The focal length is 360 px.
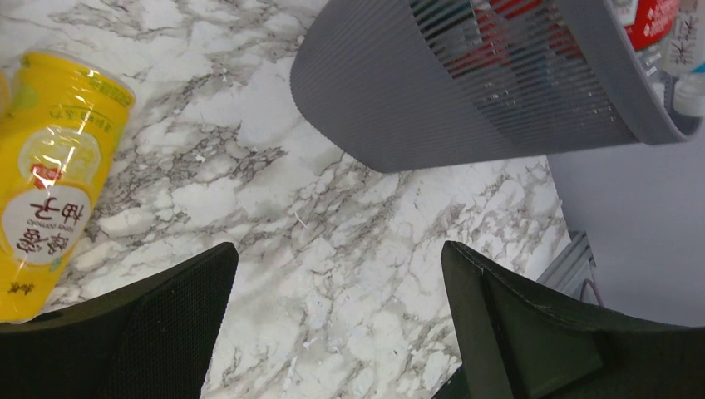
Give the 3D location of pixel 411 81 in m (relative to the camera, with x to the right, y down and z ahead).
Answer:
(0.043, -0.095, 0.279)

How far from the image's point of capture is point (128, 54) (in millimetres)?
314

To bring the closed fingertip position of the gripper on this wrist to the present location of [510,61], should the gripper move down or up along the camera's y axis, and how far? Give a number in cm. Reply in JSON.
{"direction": "up", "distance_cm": 10.6}

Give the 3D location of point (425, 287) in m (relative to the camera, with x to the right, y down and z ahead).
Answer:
(0.097, 0.116, 0.502)

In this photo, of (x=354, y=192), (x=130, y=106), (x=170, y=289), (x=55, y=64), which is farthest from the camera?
(x=354, y=192)

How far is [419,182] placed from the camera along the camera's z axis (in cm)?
51.4

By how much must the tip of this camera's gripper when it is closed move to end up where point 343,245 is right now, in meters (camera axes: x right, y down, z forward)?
(-0.007, 0.031, 0.280)

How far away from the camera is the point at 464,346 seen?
0.124m

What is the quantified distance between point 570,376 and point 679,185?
0.787m

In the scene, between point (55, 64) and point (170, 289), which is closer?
point (170, 289)

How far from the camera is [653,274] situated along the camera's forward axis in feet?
2.389

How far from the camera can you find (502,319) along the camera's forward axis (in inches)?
3.62

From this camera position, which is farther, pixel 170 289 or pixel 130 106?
pixel 130 106

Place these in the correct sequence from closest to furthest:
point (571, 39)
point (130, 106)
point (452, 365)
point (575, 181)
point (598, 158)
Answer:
point (571, 39)
point (130, 106)
point (452, 365)
point (598, 158)
point (575, 181)

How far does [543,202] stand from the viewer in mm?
715

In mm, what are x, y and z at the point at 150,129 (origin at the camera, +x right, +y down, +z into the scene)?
(-183, -67, 319)

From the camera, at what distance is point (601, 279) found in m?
0.814

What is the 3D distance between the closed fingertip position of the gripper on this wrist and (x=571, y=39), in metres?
0.167

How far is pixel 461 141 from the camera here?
0.322 metres

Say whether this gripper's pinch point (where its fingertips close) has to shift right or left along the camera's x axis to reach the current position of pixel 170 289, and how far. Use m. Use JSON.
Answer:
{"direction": "left", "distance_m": 0.043}

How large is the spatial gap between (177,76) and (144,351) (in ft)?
1.045

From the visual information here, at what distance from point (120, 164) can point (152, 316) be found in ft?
0.885

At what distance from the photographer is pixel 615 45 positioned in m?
0.183

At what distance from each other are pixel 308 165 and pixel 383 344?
0.791 ft

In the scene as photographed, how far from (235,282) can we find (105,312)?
0.287 m

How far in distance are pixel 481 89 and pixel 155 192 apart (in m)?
0.282

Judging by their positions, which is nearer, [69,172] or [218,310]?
[218,310]
